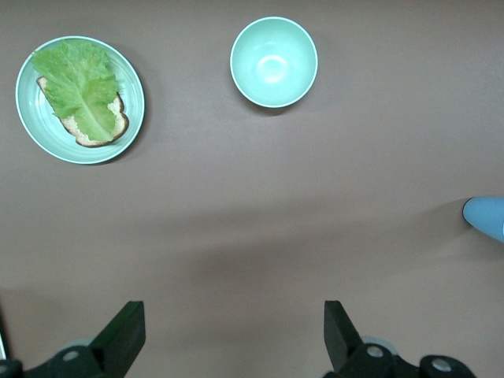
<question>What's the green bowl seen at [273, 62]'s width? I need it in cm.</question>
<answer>Around 14cm, I'd say.</answer>
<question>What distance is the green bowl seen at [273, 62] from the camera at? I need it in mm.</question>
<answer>It's about 508mm away.</answer>
